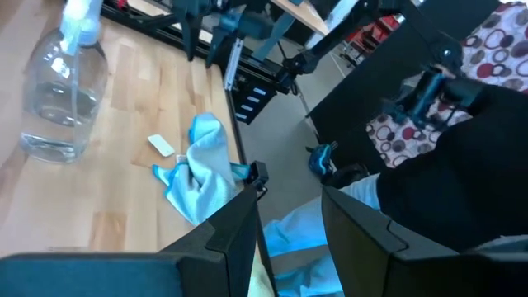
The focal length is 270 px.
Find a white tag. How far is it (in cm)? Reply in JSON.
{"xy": [157, 140], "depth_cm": 51.0}
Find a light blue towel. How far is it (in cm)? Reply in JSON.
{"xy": [199, 181], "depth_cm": 47.4}
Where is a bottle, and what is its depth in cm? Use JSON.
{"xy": [64, 82], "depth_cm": 29.7}
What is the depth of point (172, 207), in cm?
45.0
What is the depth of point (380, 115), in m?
2.461
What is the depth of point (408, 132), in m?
2.220
